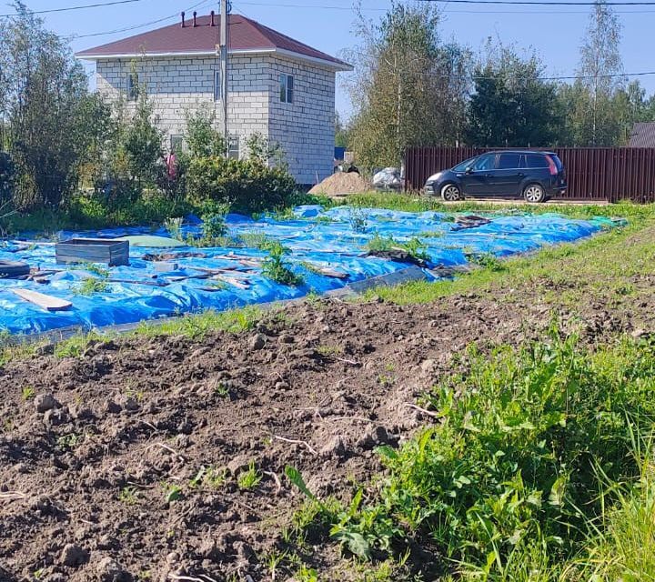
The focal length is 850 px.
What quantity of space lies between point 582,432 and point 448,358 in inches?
60.8

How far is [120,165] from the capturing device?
2059 cm

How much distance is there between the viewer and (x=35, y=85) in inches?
731

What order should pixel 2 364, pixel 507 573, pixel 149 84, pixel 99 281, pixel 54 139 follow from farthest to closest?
1. pixel 149 84
2. pixel 54 139
3. pixel 99 281
4. pixel 2 364
5. pixel 507 573

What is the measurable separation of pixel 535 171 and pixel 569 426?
77.3ft

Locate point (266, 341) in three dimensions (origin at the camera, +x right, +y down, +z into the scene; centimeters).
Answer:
(-48, 40, 668)

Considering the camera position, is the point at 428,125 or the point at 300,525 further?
the point at 428,125

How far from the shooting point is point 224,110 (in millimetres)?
28688

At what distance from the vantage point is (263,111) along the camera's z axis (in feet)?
110

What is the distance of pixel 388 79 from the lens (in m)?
38.5

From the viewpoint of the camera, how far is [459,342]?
6.63 meters

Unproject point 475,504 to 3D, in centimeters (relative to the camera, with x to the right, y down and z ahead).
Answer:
(66, 96, 380)

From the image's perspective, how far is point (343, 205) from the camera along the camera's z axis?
78.1 feet

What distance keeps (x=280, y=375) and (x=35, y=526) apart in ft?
7.73

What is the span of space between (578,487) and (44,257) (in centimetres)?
1047

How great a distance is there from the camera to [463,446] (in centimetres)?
411

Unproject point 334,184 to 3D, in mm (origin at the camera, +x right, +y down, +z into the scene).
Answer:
(263, -4120, 32750)

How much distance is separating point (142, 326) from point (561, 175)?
21.1 metres

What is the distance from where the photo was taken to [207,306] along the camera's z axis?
944cm

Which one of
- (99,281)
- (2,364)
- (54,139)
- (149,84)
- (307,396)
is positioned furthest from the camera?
(149,84)

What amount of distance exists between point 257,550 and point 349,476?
0.75 meters
